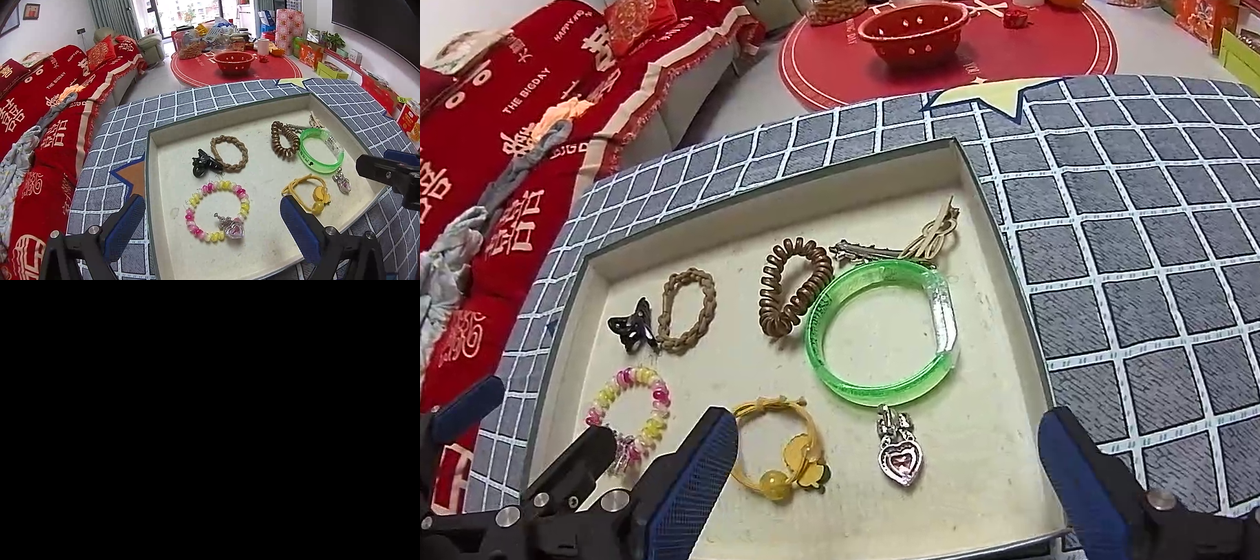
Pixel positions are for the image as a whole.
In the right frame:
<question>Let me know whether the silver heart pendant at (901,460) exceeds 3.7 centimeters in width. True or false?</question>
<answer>False</answer>
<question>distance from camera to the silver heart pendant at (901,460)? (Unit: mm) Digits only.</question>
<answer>168</answer>
